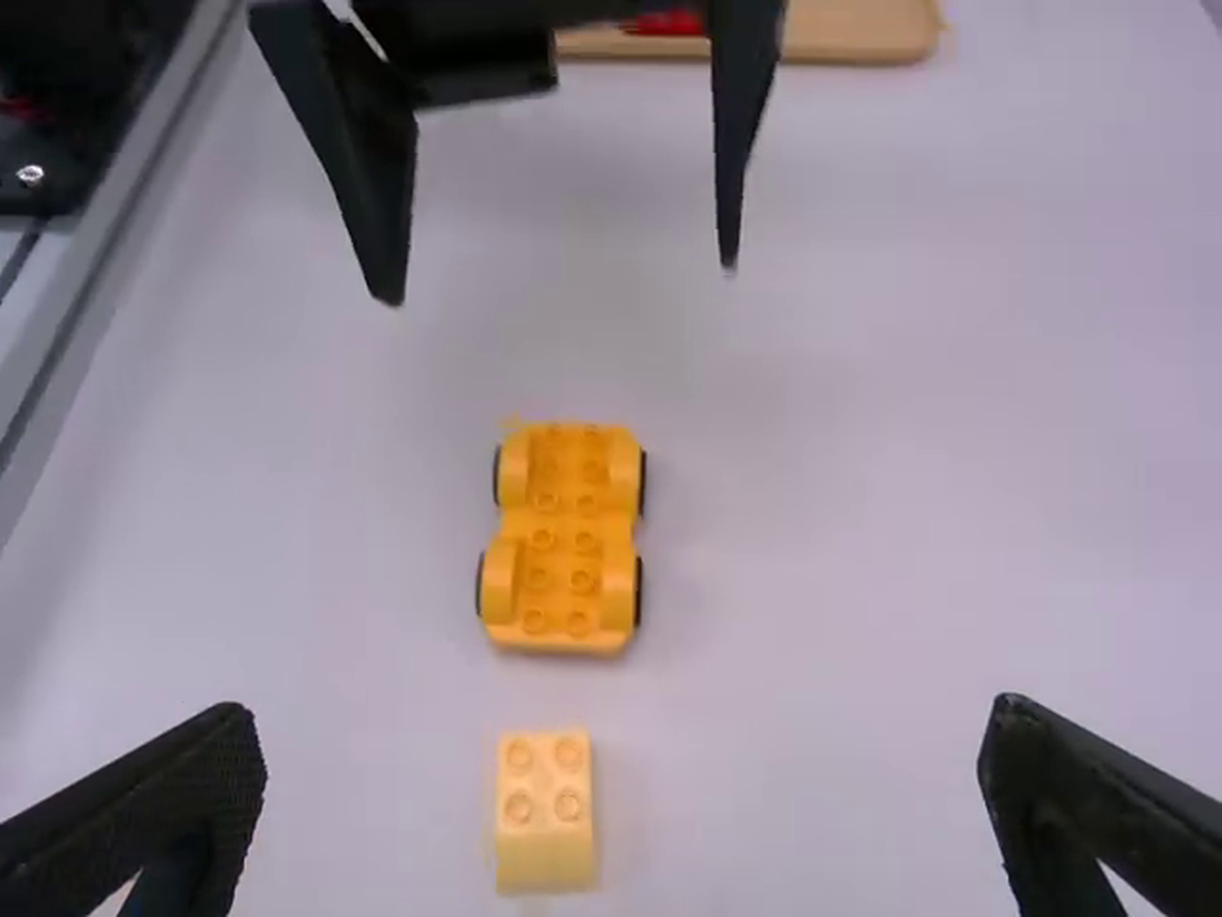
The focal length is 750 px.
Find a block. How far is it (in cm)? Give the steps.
Pixel: (545, 768)
Edge pixels: (495, 815), (593, 810)
Apparent size = √((593 − 495)² + (815 − 810)²) = 98 px
Actual size ≈ 3.1 cm
Depth = focal length × actual size ÷ apparent size = 750 × 3.1 ÷ 98 = 23.7 cm
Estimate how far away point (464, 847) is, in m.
0.25
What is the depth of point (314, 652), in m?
0.29
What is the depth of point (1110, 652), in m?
0.29
